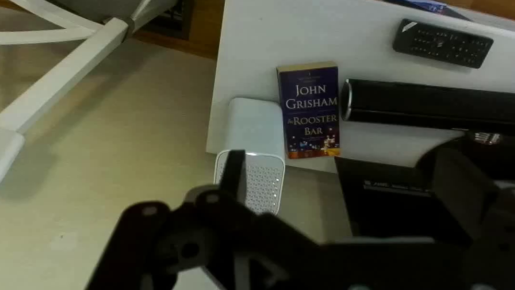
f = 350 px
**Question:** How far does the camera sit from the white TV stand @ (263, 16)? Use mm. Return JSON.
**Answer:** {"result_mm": 600}

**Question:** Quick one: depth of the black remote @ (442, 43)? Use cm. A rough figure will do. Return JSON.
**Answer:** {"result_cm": 60}

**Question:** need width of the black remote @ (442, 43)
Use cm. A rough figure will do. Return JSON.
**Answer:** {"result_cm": 6}

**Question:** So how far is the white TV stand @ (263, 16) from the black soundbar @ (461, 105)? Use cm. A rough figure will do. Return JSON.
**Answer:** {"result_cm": 38}

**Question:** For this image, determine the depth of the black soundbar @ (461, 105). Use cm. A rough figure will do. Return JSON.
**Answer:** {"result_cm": 62}

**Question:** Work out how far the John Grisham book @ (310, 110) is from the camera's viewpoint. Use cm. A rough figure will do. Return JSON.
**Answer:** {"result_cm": 67}

